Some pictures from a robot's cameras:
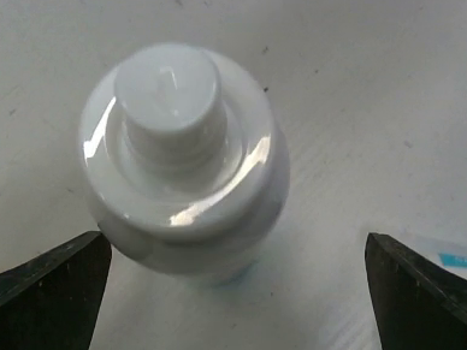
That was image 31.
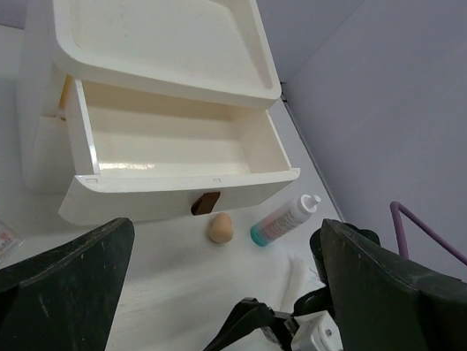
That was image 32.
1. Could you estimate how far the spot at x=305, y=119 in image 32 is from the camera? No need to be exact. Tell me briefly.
It's 0.96 m away.
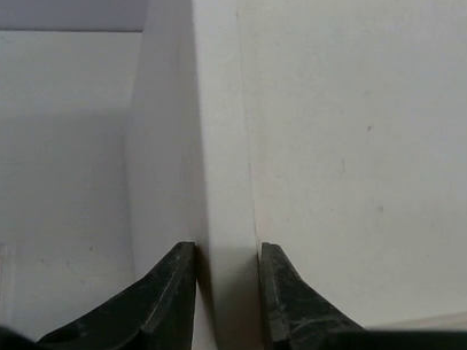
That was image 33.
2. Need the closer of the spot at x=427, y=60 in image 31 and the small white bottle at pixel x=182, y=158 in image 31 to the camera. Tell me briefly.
The small white bottle at pixel x=182, y=158 in image 31 is closer to the camera.
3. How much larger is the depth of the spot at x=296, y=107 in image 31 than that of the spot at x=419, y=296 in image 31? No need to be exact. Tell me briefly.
by 0.13 m
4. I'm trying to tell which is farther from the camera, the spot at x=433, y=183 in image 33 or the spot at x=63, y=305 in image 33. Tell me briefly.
The spot at x=63, y=305 in image 33 is more distant.
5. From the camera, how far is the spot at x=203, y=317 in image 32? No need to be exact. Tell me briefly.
Approximately 0.51 m.
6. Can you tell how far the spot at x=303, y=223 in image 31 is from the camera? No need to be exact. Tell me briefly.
That's 0.21 m.
